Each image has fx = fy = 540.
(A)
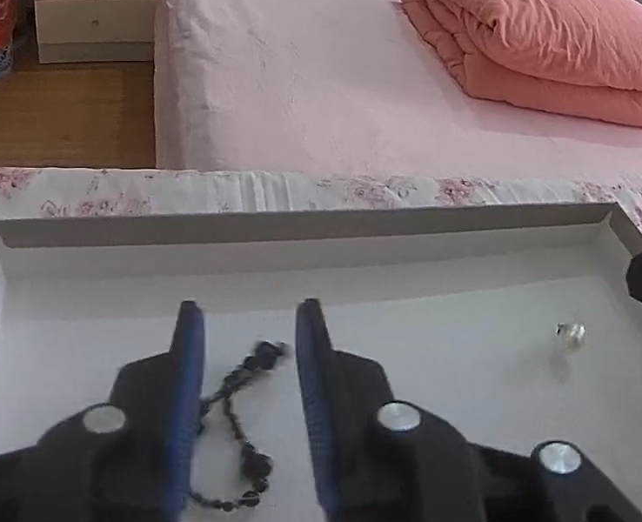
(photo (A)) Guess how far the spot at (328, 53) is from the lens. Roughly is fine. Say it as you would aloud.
one hundred seven centimetres
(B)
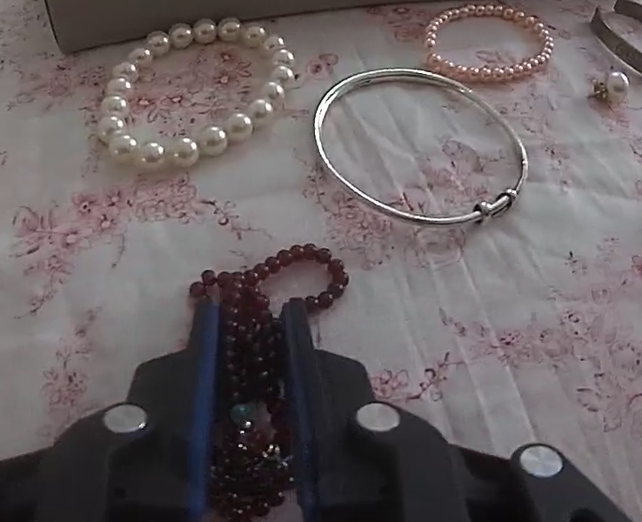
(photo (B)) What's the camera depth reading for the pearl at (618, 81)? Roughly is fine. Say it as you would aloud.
nineteen centimetres
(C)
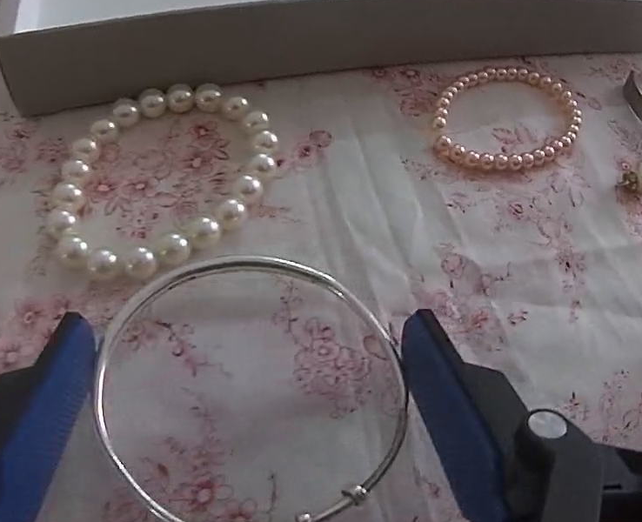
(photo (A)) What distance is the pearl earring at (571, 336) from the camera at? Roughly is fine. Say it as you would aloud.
twenty-four centimetres
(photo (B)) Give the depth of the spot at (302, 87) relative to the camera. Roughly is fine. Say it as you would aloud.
eighteen centimetres
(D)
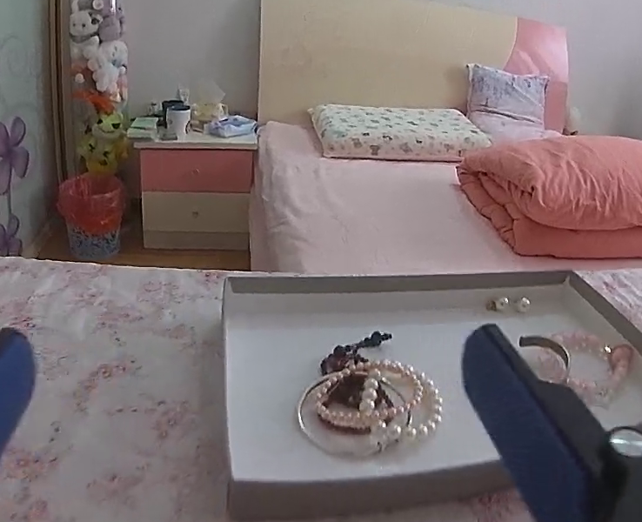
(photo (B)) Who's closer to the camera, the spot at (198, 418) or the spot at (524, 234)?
the spot at (198, 418)
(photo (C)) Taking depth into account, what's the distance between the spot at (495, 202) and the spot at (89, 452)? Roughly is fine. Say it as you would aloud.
fourteen centimetres
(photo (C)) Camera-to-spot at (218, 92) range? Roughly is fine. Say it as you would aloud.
seventeen centimetres
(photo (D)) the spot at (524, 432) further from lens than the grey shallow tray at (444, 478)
no
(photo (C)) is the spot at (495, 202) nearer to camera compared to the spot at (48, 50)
no
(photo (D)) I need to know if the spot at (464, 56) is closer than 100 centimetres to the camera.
no
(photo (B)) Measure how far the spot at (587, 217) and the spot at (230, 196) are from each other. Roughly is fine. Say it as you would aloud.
twelve centimetres
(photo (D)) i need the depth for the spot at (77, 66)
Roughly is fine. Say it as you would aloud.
one hundred eighty-five centimetres
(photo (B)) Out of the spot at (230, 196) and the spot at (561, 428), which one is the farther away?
the spot at (230, 196)
